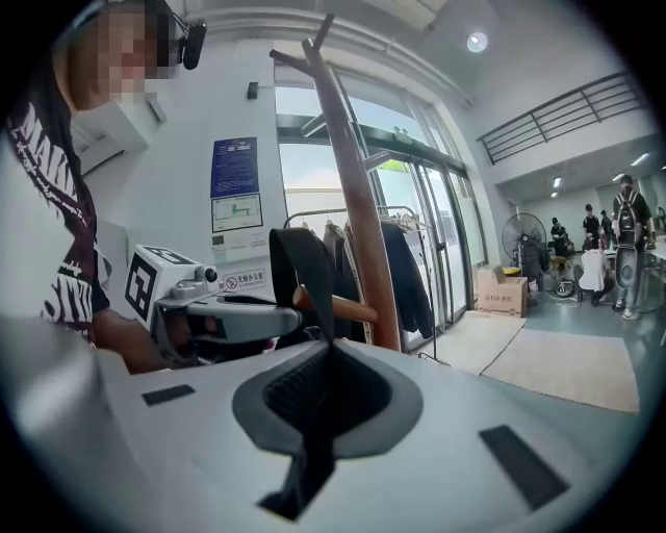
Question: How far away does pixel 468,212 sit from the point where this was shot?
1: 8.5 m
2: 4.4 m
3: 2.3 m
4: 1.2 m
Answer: 3

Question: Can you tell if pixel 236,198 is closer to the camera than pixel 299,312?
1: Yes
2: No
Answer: 2

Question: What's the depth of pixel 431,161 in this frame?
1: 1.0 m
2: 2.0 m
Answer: 2

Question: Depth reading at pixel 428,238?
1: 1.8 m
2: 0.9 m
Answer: 1

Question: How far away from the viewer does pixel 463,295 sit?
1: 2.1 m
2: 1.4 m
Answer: 1

